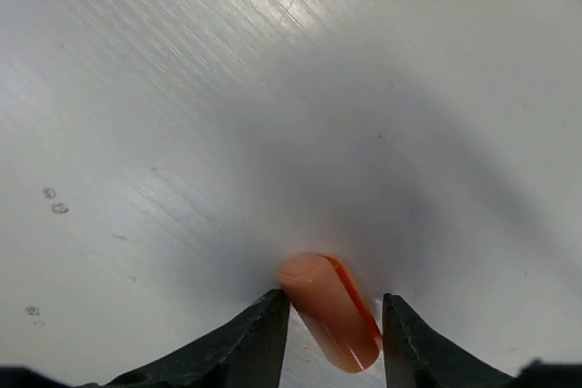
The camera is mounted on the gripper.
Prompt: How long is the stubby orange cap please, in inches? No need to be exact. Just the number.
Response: 2

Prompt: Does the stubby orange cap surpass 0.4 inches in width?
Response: Yes

